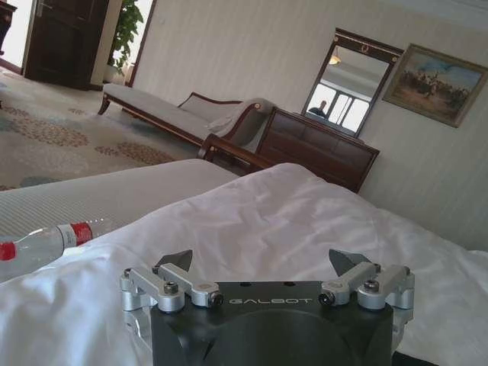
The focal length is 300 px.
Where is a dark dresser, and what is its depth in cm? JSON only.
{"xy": [338, 156], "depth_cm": 296.0}
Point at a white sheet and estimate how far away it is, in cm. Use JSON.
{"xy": [270, 224], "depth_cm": 71.0}
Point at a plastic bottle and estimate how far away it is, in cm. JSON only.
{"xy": [23, 255], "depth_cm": 53.3}
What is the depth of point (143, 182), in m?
1.127
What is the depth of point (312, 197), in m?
1.150
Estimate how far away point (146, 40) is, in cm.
386.1
